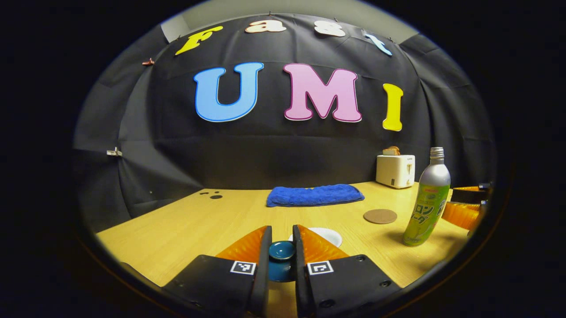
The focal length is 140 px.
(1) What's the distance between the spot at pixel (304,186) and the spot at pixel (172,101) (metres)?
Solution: I'd say 0.845m.
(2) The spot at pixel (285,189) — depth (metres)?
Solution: Estimated at 0.626m.
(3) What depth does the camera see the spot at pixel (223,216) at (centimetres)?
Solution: Its depth is about 37.6cm.
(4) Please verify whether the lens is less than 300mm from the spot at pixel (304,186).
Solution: nope
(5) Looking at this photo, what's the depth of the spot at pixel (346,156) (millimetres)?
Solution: Somewhere near 624mm.
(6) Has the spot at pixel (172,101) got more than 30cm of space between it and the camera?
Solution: yep
